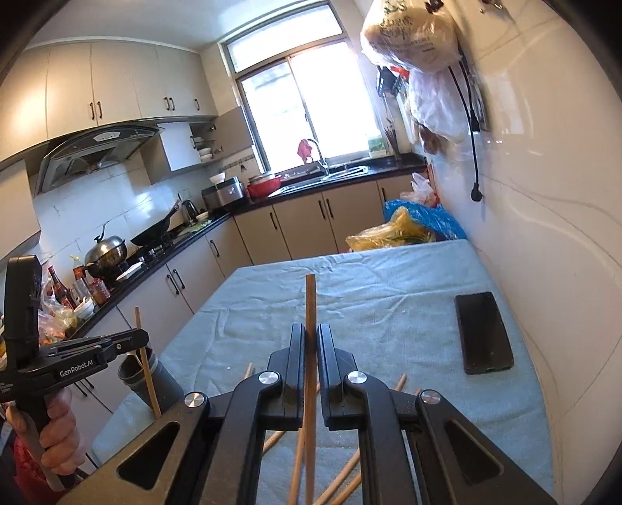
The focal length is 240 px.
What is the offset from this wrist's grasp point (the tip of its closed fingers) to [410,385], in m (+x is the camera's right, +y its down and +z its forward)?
(0.134, 0.115, 0.132)

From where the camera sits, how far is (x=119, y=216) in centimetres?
128.9

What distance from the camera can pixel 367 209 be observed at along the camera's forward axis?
1464 mm

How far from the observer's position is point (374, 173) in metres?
1.357

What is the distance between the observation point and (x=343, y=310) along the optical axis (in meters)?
0.440

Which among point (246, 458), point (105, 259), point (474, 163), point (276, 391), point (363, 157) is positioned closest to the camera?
point (246, 458)

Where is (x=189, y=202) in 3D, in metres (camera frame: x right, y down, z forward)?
(-0.992, -0.558, 1.806)

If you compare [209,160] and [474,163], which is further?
[209,160]

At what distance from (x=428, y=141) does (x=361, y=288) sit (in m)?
0.802

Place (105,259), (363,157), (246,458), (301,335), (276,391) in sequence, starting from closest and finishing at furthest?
(246,458)
(276,391)
(301,335)
(105,259)
(363,157)

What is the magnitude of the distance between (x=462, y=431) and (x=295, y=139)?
227.3cm

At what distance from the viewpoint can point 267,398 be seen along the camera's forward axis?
7.1cm

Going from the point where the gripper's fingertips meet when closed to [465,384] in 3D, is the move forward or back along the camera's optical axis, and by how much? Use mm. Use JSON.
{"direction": "forward", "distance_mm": 97}

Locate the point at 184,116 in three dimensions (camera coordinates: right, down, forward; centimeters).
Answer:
(-98.8, -122.2, 145.1)

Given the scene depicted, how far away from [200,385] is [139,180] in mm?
1811

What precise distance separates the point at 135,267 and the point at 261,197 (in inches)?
43.54

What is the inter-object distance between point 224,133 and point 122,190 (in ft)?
3.653

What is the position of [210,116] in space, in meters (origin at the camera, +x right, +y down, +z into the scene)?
(-0.895, -1.418, 1.774)

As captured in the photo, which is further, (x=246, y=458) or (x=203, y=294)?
(x=203, y=294)

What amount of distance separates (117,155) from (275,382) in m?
1.851

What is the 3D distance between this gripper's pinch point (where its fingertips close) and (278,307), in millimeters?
393

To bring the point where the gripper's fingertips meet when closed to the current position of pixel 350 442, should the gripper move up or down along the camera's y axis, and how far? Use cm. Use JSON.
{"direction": "down", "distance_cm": 16.4}

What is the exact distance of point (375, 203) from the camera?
4.693 ft

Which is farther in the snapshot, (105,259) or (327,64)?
(327,64)

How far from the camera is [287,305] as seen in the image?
1.677ft

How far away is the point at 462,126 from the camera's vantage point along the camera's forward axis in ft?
1.478

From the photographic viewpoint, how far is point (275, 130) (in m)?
1.958
